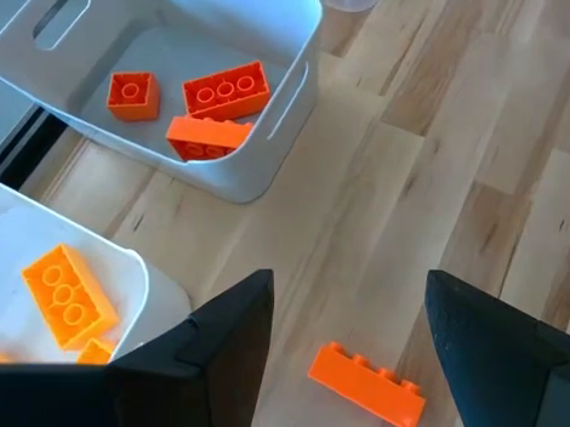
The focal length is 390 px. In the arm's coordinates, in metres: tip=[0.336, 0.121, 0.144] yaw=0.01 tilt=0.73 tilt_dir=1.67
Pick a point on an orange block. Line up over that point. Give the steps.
Orange block: at (368, 385)
Spot straight below the gripper: (357, 340)
Error right in the picture: about 0.005 m
Error up in the picture: about -0.026 m
Picture right, in the arm's axes = (cos(yaw), sin(yaw)) = (cos(0.01), sin(0.01)) = (1.000, 0.010)
Picture up, in the arm's axes = (-sin(yaw), cos(yaw)) = (-0.010, 1.000)
Move = error right * picture right + error up * picture up = 0.005 * (1.000, 0.010) + (-0.026) * (-0.010, 1.000) = (0.005, -0.026) m
Goal = tip + move = (0.336, 0.121) + (0.005, -0.026) = (0.341, 0.095) m
Length of the move = sqrt(0.005^2 + (-0.026)^2) = 0.026 m
Lined up before moving (within 0.02 m)? 0.026 >= 0.02, so no
